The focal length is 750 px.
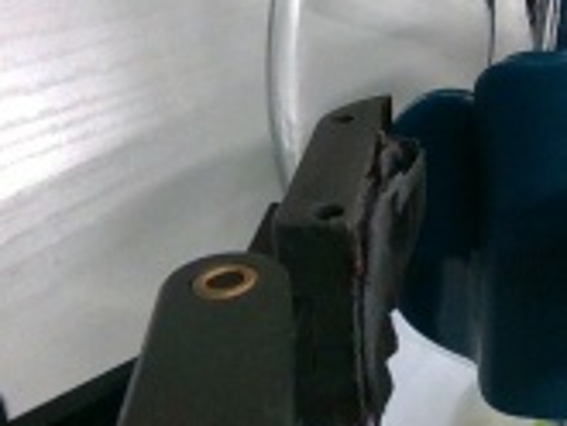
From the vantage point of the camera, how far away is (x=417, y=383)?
44.8 cm

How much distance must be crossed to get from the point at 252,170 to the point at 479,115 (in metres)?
0.351

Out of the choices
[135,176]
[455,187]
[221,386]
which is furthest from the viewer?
[135,176]

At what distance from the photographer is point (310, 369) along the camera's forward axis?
0.080 m

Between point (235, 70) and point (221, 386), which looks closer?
point (221, 386)

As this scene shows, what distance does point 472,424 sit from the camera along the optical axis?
455 millimetres

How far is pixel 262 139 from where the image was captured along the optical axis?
1.499 feet

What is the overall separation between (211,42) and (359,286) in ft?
1.371

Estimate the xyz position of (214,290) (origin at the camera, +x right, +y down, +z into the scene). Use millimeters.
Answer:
(-6, 7, 72)

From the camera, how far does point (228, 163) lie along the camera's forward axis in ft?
1.422

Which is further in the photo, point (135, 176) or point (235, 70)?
point (235, 70)

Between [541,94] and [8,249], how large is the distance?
0.978ft

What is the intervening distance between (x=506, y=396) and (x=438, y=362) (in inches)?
14.67

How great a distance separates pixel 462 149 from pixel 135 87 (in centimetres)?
34.5

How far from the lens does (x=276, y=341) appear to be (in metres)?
0.064

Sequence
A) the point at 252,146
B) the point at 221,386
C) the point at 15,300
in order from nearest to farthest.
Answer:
the point at 221,386 < the point at 15,300 < the point at 252,146

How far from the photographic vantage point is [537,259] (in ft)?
0.306

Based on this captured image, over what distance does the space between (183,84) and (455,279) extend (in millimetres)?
354

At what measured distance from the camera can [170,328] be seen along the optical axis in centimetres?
6.8

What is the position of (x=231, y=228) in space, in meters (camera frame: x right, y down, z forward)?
(-0.025, 0.008, 0.413)

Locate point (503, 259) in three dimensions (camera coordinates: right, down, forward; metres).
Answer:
(0.029, 0.006, 0.095)

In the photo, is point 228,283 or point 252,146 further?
point 252,146

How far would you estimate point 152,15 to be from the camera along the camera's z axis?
46.1 cm
